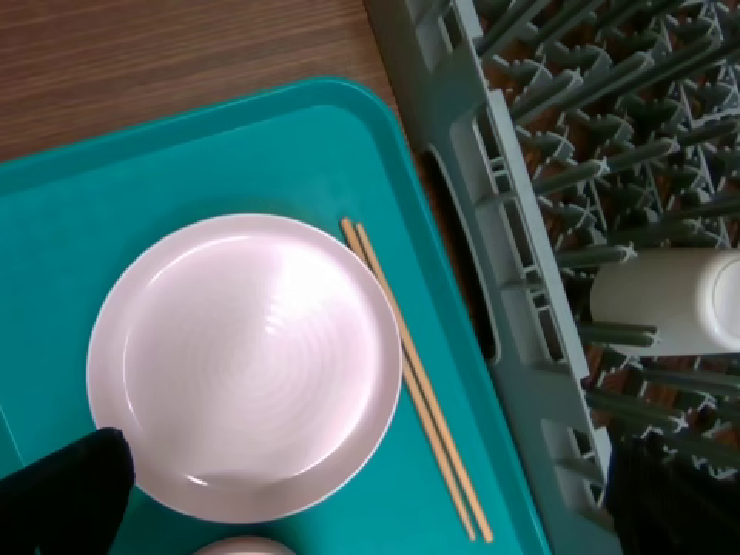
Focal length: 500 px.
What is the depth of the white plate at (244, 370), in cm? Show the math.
Actual size ≈ 18.5 cm
Edges: (161, 242), (332, 493)
Size in pixels = √((332 - 161)² + (493 - 242)²) = 304 px
Depth = focal length × actual size / size in pixels = 500 × 18.5 / 304 = 30.4 cm
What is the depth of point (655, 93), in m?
0.39
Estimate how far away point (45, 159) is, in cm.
29.2
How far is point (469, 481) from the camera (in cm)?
34.9
